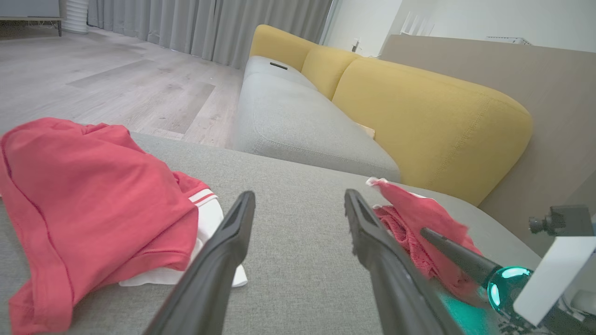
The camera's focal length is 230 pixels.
Query: Would you say the shorts at (x=409, y=214) sits under 0.2 m away from the camera? (yes/no)
Result: no
Query: Would you say the point at (x=463, y=276) sits under 0.1 m away from the camera? (yes/no)
Result: no
Query: Would you say the point at (x=87, y=59) sits under 3.3 m away from the camera? (yes/no)
Result: yes
Query: Would you say the point at (x=69, y=189) sits under 0.1 m away from the camera? (yes/no)
Result: no
Query: Would you say the point at (x=312, y=311) sits under 0.1 m away from the camera? (yes/no)
Result: no
Query: Would you say the point at (x=406, y=224) sits under 0.2 m away from the camera? (yes/no)
Result: no
Query: is the point at (x=182, y=170) further away than 0.6 m from cam
(yes/no)
Result: no
Query: The point at (x=184, y=45) is how far from the camera? No need to be exact.
Result: 3.15 m
